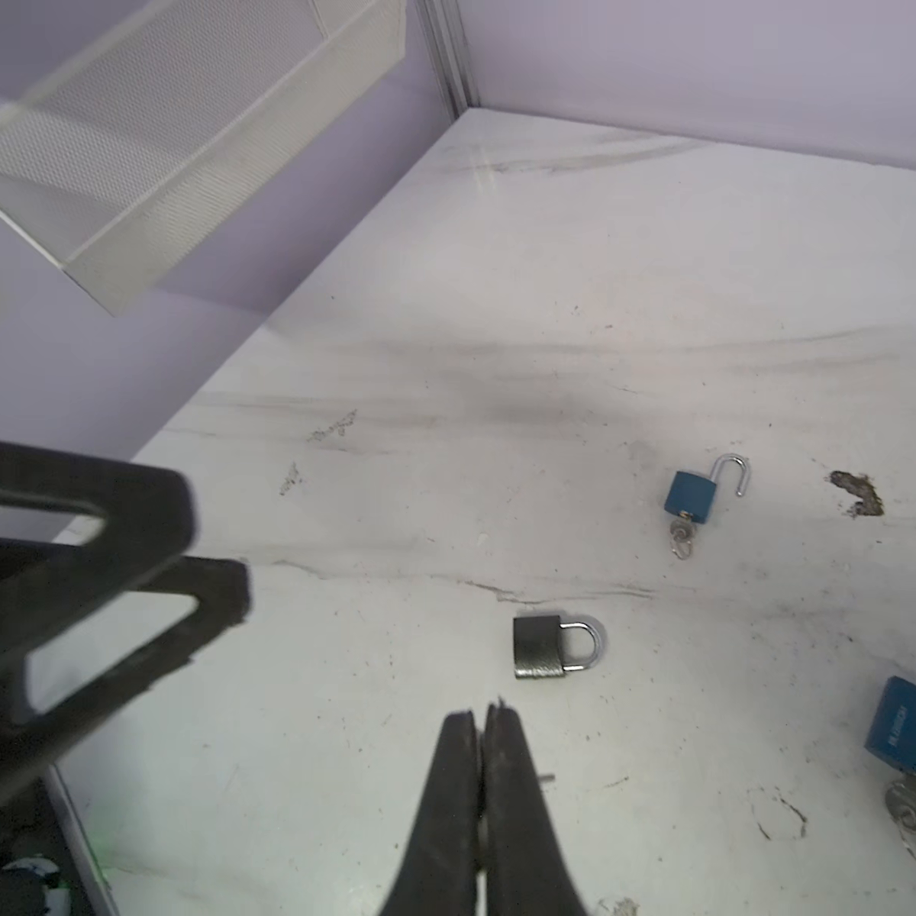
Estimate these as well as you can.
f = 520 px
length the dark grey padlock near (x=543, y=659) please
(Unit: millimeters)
52 millimeters

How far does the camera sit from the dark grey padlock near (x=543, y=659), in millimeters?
291 millimeters

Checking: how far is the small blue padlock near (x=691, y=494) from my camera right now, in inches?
12.5 inches

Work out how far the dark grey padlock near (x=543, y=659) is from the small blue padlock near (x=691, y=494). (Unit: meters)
0.130 meters

